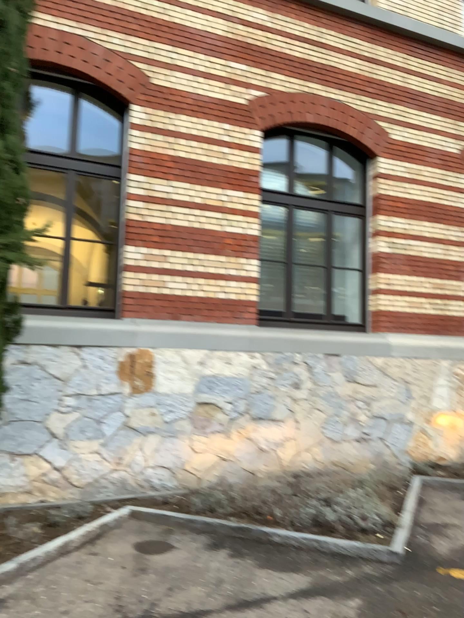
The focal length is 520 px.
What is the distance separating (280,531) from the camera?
399 cm

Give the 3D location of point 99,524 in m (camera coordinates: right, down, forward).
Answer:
(-1.09, 1.82, 4.24)

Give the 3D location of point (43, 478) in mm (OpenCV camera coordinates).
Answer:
(-1743, 1634, 4793)

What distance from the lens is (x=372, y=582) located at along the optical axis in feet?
10.7

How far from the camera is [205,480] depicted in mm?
4828

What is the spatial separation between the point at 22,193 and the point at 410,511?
13.1 feet

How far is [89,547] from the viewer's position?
3865 mm

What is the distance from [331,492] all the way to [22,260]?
3172 mm

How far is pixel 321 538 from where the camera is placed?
391cm

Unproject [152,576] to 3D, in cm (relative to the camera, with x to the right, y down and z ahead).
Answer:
(-51, 178, 335)

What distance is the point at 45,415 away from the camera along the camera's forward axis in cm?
490

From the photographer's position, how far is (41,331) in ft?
16.3

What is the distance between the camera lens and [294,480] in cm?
471

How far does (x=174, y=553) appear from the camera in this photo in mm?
3791
